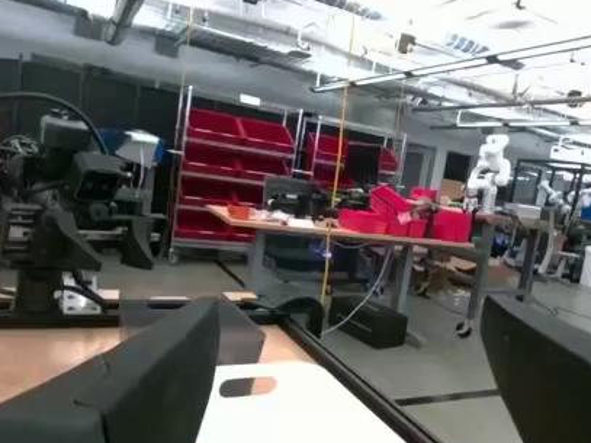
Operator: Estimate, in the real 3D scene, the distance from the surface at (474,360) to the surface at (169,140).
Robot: about 2.8 m
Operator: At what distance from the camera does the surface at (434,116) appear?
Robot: about 5.3 m
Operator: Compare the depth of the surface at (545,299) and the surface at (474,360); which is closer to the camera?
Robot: the surface at (474,360)
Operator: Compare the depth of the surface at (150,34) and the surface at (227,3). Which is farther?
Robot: the surface at (150,34)
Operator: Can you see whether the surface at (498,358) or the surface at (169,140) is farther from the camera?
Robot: the surface at (169,140)
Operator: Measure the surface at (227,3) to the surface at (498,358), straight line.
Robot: about 4.5 m
